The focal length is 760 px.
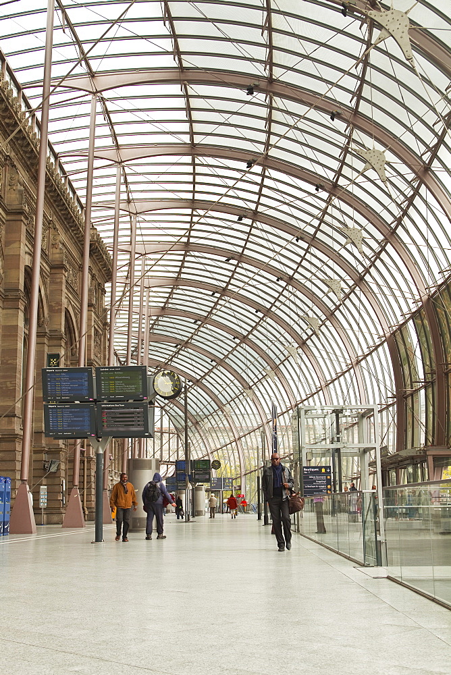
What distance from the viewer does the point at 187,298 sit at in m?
71.5

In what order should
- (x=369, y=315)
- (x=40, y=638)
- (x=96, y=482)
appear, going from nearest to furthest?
(x=40, y=638) < (x=96, y=482) < (x=369, y=315)

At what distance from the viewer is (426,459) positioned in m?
35.2

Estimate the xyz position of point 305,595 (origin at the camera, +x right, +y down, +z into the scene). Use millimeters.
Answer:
(824, 2660, 7852)

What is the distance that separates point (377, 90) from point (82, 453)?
2610 cm

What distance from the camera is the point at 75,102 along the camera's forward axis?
121ft

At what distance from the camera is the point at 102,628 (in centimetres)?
571

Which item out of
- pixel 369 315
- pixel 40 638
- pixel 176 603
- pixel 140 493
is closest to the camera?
pixel 40 638

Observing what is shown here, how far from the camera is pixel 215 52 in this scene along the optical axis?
33125mm

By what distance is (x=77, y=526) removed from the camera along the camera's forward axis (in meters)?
29.7

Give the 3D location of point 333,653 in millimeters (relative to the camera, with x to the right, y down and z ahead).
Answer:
(686, 1999, 4828)

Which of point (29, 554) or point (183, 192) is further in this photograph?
point (183, 192)

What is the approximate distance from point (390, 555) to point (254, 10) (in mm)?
25101

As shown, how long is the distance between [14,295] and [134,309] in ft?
145

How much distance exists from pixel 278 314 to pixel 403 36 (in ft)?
149

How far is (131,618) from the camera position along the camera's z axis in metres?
6.23

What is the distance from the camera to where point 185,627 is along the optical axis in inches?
230

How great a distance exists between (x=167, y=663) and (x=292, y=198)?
141ft

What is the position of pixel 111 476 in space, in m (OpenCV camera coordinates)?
(-9.41, 11.47, 62.69)

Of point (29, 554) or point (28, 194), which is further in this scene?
point (28, 194)

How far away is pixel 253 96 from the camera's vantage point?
118 feet

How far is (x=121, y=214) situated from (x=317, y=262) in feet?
44.9

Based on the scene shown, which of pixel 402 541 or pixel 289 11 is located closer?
pixel 402 541
